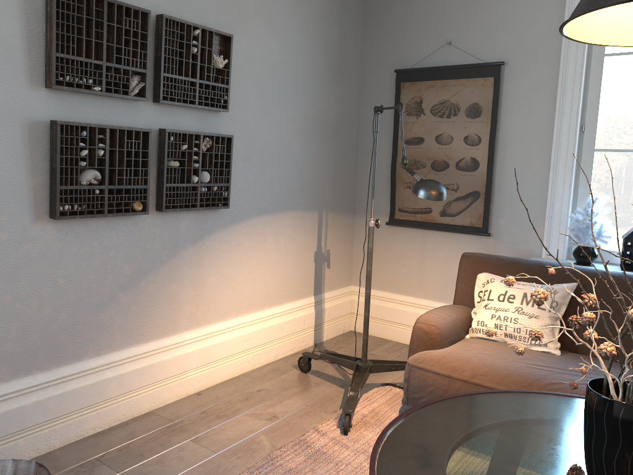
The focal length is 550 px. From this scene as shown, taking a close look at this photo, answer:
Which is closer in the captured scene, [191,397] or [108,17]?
[108,17]

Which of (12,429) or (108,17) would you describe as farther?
(108,17)

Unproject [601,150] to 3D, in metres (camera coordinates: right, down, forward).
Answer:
(1.72, -0.50, 3.30)

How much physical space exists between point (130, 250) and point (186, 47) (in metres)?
1.06

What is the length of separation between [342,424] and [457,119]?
2.16 meters

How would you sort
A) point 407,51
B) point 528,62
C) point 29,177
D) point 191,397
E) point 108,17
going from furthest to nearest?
point 407,51 > point 528,62 > point 191,397 > point 108,17 > point 29,177

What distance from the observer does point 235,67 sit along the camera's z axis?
313 cm

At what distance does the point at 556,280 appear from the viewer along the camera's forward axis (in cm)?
289

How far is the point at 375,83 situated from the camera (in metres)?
4.13

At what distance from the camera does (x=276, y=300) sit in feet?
12.0

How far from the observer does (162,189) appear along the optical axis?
274 cm

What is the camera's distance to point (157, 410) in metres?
2.86

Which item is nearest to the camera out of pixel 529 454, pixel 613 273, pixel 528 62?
pixel 529 454

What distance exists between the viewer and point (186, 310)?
9.94ft

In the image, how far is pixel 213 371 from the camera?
319 cm

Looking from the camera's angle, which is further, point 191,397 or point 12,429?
point 191,397

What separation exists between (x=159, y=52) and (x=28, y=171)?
0.85 metres

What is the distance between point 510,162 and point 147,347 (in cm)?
250

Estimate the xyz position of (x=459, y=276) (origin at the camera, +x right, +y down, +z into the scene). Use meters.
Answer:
(0.84, 0.25, 3.21)

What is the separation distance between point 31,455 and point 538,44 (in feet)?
11.6

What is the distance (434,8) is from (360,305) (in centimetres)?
223

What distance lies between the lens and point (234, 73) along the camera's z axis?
10.3 feet

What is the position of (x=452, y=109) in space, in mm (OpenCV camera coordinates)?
(927, -848, 3746)
